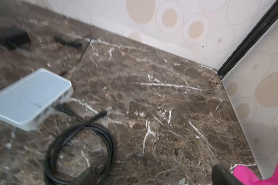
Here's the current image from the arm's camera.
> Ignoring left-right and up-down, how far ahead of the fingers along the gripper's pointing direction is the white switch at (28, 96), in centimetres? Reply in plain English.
The white switch at (28, 96) lies ahead of the gripper tips, along the gripper axis, by 12.7 cm.
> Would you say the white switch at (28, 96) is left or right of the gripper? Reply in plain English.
Relative to the gripper, the white switch at (28, 96) is on the left.
